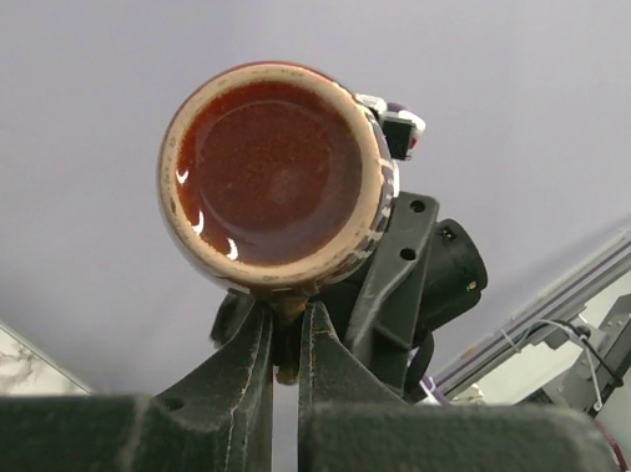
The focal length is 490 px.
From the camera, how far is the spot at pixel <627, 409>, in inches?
Around 104.3 in.

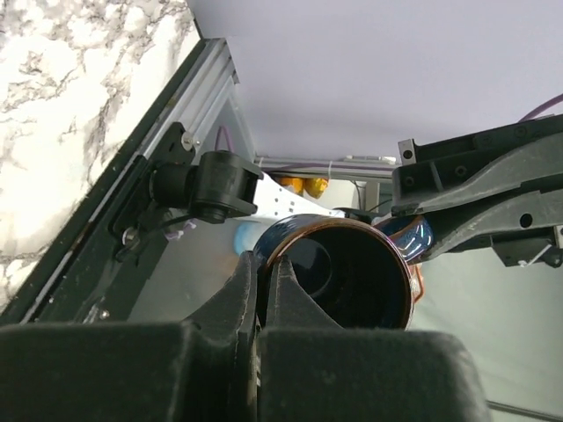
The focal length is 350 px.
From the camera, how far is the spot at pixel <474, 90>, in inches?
Around 22.5 in.

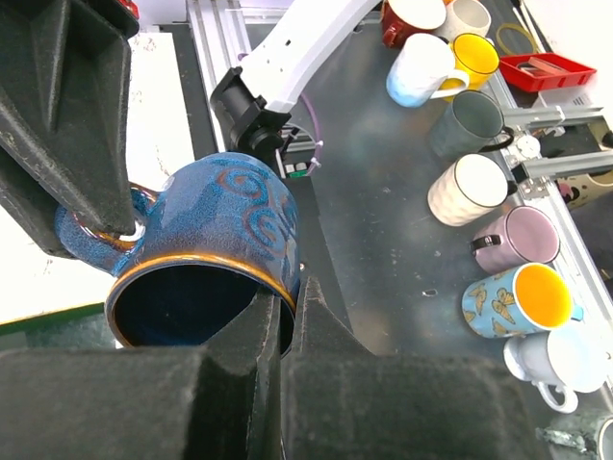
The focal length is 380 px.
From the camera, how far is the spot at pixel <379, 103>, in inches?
Around 26.2 in.

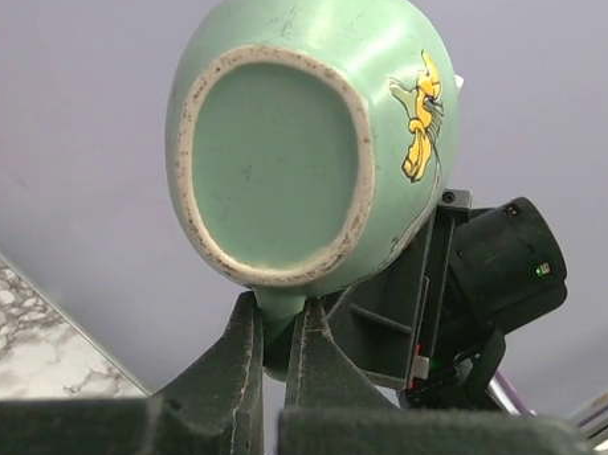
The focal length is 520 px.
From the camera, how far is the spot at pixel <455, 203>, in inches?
Around 9.5 in.

